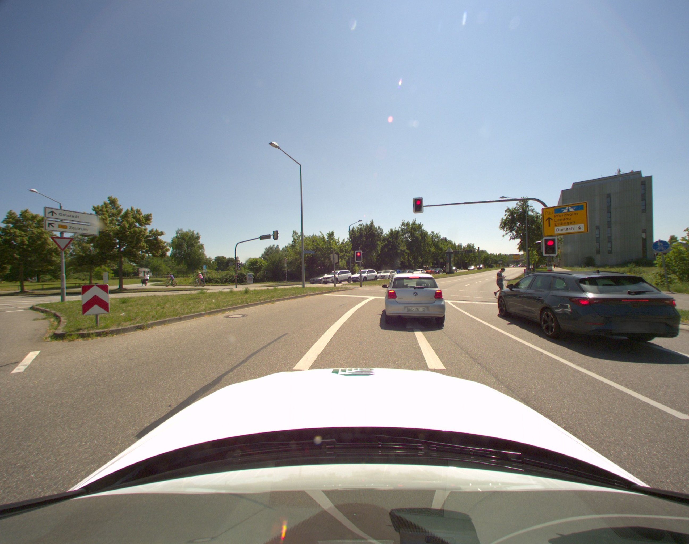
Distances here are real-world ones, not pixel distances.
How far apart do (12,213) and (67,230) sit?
25049 mm

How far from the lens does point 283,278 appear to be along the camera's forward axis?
42.4 meters

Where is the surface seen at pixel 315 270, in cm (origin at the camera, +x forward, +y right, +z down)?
(4636, -601, -2)

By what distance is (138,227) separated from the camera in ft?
98.4

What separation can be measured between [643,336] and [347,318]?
6813 mm

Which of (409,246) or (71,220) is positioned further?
(409,246)

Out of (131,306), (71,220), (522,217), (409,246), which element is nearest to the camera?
(131,306)

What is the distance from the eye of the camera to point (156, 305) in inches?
437

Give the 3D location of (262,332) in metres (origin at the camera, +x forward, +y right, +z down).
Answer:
(6.63, -2.23, 1.57)

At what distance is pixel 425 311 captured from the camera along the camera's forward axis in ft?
22.6

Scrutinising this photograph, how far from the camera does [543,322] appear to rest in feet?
19.2

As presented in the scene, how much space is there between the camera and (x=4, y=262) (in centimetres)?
2801

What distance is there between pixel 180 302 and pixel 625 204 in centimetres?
10253

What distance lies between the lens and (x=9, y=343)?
6191 mm

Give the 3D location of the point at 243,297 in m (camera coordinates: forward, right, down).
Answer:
(13.72, -5.65, 1.40)

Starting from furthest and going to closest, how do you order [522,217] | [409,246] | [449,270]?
1. [409,246]
2. [449,270]
3. [522,217]

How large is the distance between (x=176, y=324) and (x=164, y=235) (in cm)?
2986

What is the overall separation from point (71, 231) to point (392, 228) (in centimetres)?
4965

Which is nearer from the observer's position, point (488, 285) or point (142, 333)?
point (142, 333)

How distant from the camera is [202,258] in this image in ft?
191

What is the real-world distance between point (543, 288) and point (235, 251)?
101 feet

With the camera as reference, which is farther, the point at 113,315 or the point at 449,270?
the point at 449,270

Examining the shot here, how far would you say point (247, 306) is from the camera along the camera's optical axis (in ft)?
36.6
